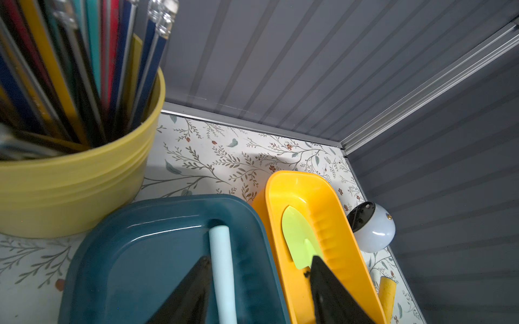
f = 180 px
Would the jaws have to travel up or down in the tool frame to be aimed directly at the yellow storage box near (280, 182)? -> down
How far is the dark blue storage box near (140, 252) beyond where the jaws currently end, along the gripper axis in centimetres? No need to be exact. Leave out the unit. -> 7
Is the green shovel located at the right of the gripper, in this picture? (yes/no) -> yes
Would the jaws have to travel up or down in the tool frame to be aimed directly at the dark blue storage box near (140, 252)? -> down
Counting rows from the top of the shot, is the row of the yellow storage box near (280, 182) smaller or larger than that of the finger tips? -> smaller
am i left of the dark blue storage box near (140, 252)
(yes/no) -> no
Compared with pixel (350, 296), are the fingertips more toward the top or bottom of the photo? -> top
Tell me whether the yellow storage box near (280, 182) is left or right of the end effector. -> right
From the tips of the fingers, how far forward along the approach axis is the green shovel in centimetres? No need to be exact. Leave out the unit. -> 15
